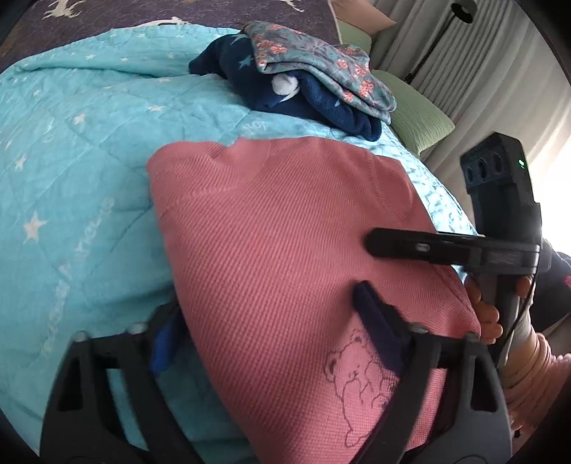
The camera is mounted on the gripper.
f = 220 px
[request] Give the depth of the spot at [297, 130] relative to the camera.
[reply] 9.3 in
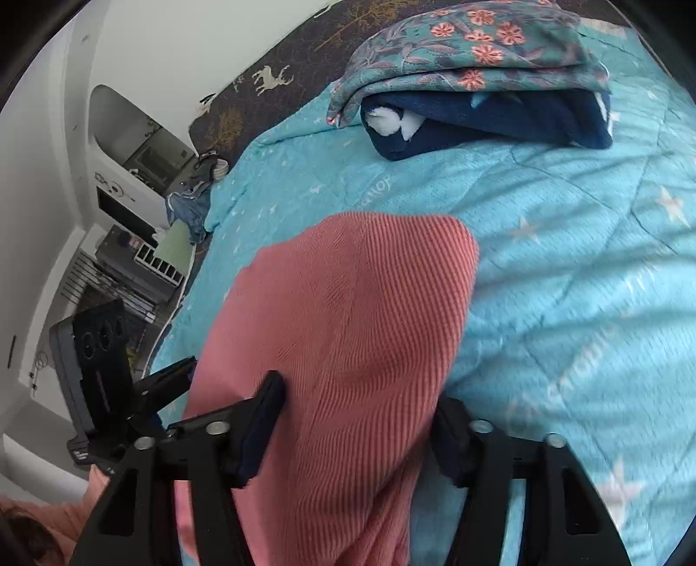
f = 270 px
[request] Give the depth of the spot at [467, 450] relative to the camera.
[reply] 2.5 in
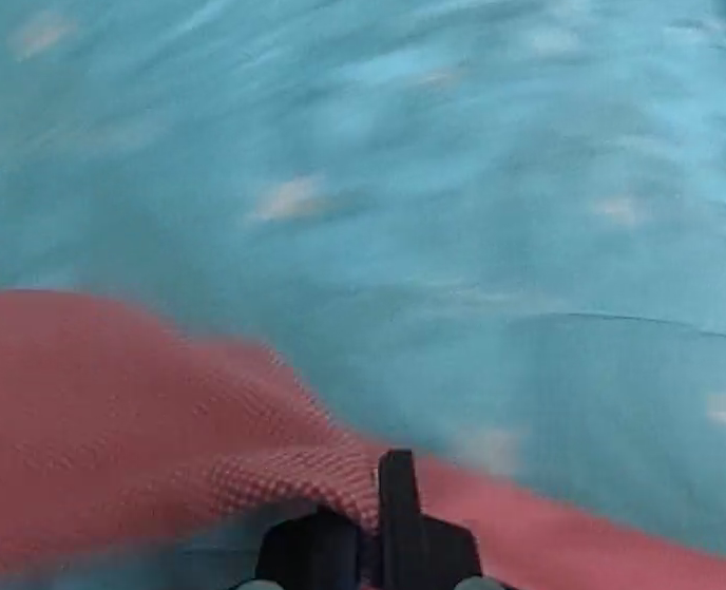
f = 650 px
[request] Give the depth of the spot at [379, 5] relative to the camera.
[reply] 11.4 in
